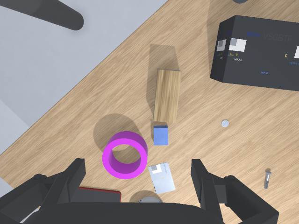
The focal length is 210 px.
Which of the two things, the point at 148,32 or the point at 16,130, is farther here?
the point at 16,130

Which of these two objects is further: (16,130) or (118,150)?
(16,130)

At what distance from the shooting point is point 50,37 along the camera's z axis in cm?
106.4

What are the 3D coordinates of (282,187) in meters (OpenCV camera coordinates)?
(0.359, 0.205, 0.553)

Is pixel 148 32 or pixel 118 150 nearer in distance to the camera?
pixel 148 32

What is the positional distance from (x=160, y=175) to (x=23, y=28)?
3.335 ft

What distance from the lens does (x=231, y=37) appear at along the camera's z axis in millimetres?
372

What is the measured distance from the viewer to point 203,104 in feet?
1.632

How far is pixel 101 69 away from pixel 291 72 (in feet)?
1.269

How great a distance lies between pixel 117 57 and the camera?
1.550 feet

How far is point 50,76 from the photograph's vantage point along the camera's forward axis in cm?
111.4

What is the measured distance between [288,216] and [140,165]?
45.5cm

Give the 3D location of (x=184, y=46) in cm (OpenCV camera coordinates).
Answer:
(7.8, -14.6, 46.5)

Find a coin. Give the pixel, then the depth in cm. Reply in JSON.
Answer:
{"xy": [224, 123], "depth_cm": 50.7}

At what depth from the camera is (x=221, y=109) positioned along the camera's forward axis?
500mm

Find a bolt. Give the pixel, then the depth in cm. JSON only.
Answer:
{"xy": [267, 179], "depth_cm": 53.7}

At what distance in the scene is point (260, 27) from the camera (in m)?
0.367

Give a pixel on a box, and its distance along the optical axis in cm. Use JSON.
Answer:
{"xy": [279, 54], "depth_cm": 37.8}

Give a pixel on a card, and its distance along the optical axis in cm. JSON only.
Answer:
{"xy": [161, 177], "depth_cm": 54.9}

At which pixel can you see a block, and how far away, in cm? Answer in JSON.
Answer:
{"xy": [167, 95], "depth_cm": 44.9}

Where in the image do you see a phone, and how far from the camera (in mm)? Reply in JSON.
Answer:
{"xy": [96, 195], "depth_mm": 557}

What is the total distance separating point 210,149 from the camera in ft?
1.730

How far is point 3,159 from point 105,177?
264 millimetres
